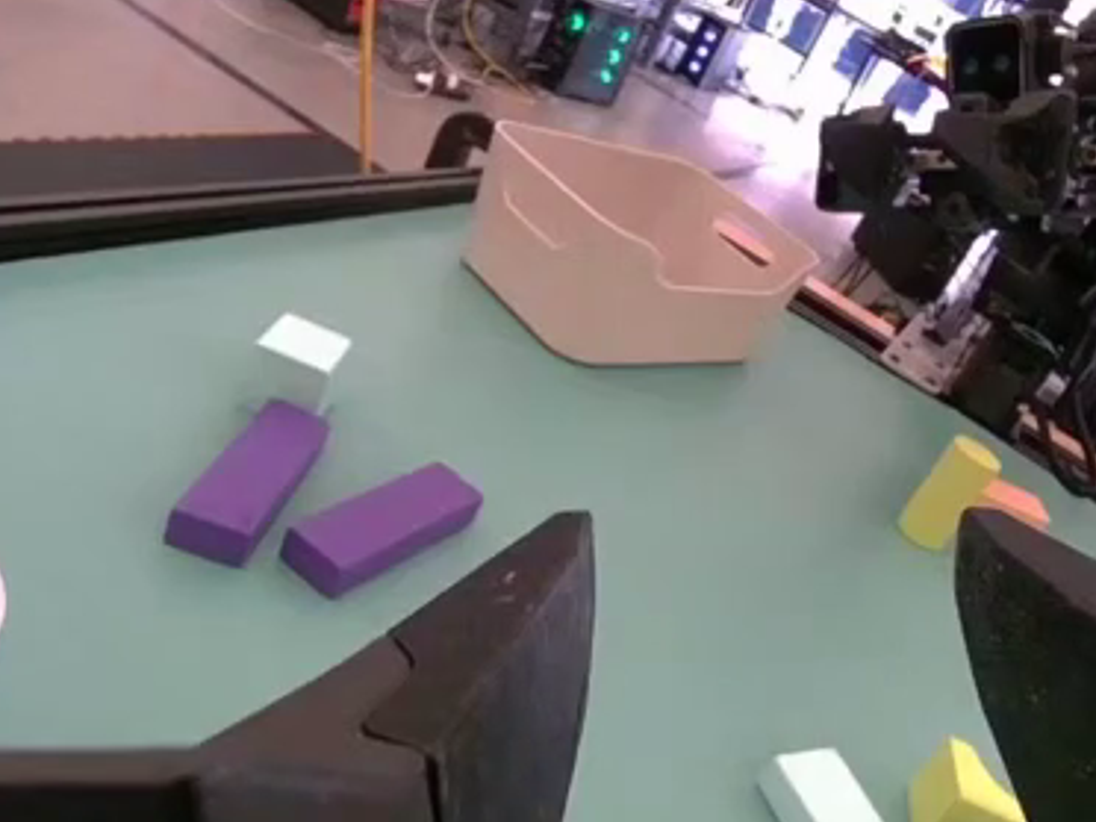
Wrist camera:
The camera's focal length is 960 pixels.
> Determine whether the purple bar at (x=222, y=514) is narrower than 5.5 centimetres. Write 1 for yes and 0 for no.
1
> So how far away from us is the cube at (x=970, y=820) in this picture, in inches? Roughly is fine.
13
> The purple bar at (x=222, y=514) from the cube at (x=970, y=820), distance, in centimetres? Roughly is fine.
26
